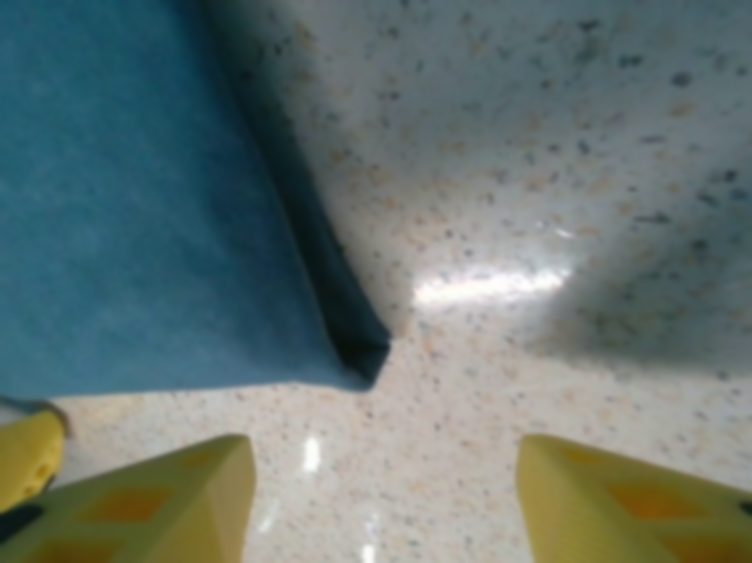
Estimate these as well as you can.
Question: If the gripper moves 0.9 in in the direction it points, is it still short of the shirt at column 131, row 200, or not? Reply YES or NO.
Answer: YES

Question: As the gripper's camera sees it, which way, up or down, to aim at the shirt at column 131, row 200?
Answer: Up

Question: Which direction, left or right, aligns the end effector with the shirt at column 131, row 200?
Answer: Left

